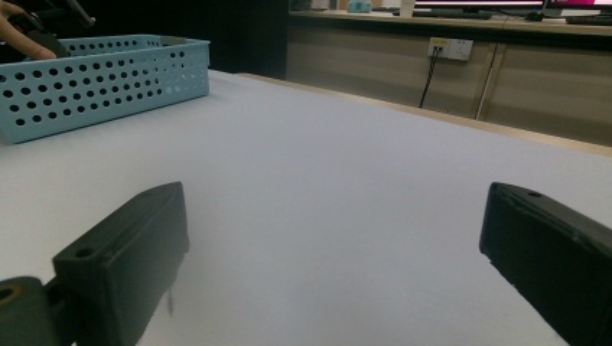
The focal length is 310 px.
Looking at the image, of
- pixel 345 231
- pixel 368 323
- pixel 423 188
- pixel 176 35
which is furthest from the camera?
pixel 176 35

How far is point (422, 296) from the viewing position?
0.603 ft

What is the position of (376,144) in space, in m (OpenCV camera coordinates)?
(0.082, -0.033, 0.363)

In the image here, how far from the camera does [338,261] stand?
20.6 centimetres

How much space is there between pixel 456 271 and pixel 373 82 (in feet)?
4.76

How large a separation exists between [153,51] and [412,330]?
443 mm

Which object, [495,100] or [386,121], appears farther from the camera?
[495,100]

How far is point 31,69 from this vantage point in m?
0.33

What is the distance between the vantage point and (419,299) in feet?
0.60

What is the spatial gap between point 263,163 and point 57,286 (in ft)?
0.87

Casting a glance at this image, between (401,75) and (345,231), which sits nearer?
(345,231)

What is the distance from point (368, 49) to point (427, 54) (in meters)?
0.27

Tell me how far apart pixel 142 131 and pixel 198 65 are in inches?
6.25

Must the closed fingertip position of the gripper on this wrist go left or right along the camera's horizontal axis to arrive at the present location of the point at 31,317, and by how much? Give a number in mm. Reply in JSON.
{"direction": "left", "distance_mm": 51}

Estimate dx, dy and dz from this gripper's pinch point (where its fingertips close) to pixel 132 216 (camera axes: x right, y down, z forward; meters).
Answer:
(-0.048, 0.002, -0.042)

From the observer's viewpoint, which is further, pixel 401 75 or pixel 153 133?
pixel 401 75

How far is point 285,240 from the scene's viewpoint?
222 mm

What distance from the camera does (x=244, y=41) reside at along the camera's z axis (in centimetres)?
123.4

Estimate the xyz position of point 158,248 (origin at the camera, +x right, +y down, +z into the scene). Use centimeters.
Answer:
(-3.5, 1.8, 7.5)

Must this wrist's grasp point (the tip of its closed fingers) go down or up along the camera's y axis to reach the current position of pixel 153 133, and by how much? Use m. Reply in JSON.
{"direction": "up", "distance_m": 0.057}

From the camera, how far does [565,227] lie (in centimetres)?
6.6

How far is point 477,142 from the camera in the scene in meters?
0.38

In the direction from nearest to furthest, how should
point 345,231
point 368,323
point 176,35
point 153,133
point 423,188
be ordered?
point 368,323 → point 345,231 → point 423,188 → point 153,133 → point 176,35

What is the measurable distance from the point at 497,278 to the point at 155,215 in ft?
0.68

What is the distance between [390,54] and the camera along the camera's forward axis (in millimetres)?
1436

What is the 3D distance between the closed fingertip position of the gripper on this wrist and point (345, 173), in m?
0.20

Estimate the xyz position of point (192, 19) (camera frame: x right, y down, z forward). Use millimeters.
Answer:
(-370, -511, 1029)
